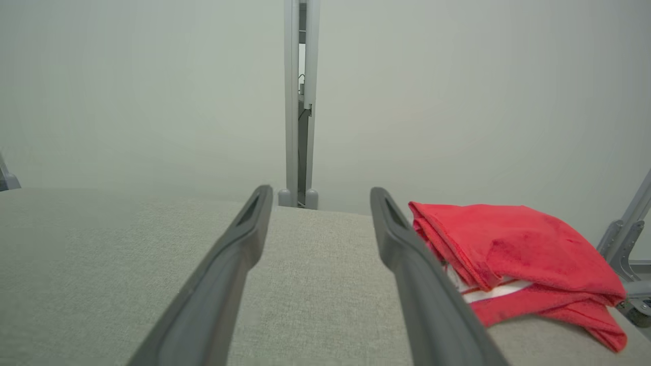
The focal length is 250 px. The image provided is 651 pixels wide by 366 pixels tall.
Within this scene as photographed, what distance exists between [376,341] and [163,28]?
2.672ft

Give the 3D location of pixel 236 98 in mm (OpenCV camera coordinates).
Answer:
(-238, -227, 680)

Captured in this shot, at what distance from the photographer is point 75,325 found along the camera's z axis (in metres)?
0.211

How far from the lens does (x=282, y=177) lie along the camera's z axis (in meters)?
0.763

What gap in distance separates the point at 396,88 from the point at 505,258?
504 mm

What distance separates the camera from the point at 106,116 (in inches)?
28.81

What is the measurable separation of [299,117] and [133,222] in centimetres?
47.0

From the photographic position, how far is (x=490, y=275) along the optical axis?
23.0 cm

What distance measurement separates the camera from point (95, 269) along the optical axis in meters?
0.274

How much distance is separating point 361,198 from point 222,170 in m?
0.442

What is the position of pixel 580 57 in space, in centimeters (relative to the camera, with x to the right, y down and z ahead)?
(62.4, -30.1, 56.9)

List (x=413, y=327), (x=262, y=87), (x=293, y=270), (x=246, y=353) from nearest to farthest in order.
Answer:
(x=413, y=327) < (x=246, y=353) < (x=293, y=270) < (x=262, y=87)

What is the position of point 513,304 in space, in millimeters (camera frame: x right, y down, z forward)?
(189, 123, 239)

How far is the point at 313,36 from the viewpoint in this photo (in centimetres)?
61.5

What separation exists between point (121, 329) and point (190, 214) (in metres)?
0.211

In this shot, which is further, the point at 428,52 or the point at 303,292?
the point at 428,52

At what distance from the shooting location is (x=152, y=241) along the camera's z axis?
326 mm

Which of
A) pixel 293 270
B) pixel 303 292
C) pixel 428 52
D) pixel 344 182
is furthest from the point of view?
pixel 344 182

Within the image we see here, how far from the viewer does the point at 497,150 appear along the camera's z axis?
67.9 centimetres

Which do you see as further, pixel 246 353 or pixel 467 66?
pixel 467 66

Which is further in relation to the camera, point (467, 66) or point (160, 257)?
point (467, 66)

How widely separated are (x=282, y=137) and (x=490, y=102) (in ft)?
1.841

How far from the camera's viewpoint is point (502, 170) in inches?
27.50
